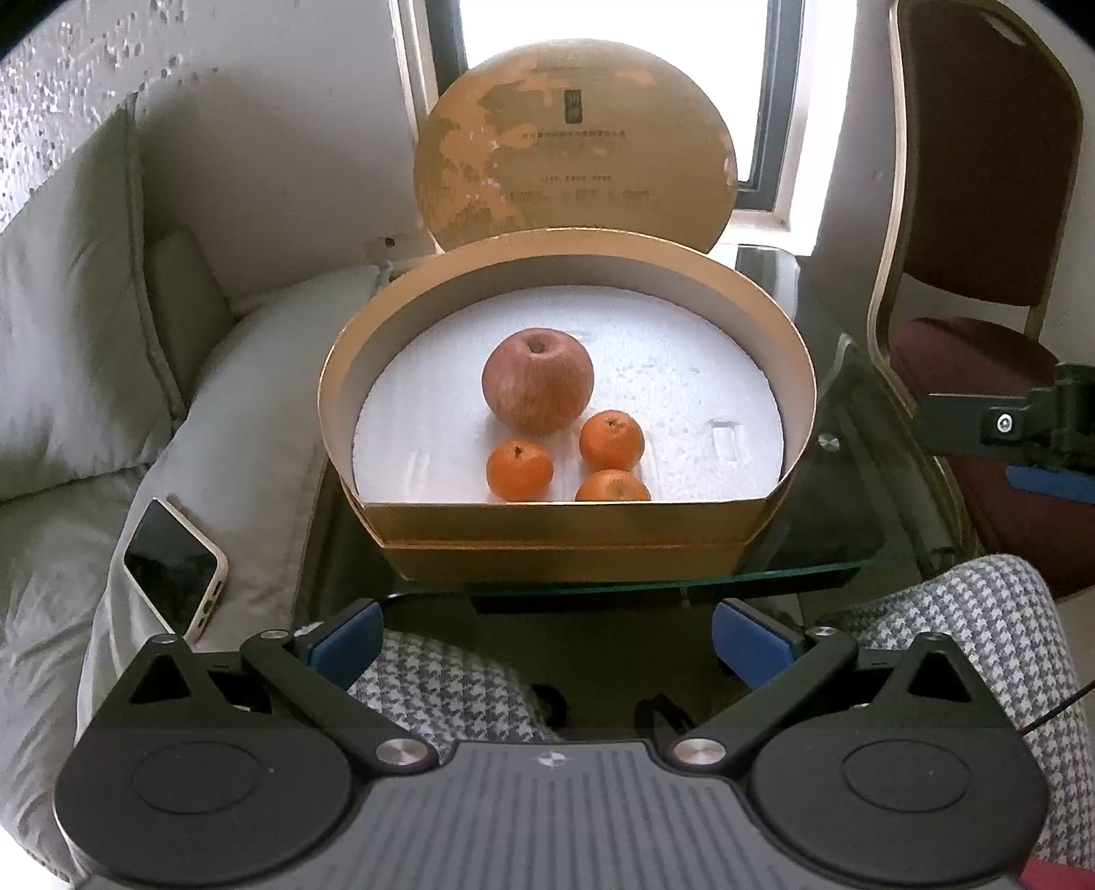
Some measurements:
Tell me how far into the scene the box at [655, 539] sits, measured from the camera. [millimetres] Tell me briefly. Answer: Depth: 292mm.
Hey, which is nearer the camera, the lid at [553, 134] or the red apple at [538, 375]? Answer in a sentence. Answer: That's the red apple.
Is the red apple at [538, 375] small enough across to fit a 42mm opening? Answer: no
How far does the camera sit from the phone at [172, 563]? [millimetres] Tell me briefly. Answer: Roughly 336mm from the viewpoint.
